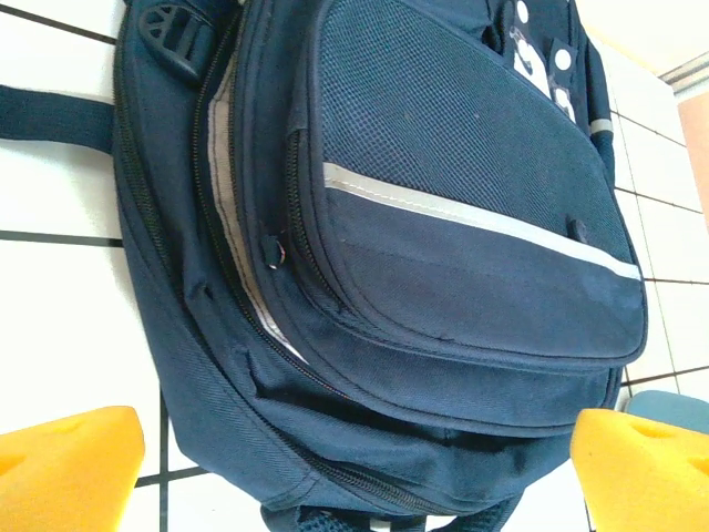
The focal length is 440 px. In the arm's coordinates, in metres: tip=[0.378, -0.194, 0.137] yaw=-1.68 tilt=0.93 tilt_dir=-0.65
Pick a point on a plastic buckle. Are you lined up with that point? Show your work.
Plastic buckle: pixel (178, 36)
Spot straight below the gripper: (222, 416)
Error right in the image ~ -0.034 m
Error up in the image ~ 0.159 m
Image right, in the arm's axes = (cos(yaw), sin(yaw)) = (cos(-1.68), sin(-1.68)) = (-0.109, -0.994)
Image up, in the arm's axes = (-sin(yaw), cos(yaw)) = (0.994, -0.109)
Move = error right * image right + error up * image up = -0.034 * (-0.109, -0.994) + 0.159 * (0.994, -0.109) = (0.162, 0.016) m
Goal = tip + move = (0.378, -0.194) + (0.162, 0.016) = (0.540, -0.178) m
Distance to move = sqrt(0.162**2 + 0.016**2) = 0.163 m
Lined up (within 0.02 m)? 0.163 >= 0.02, so no
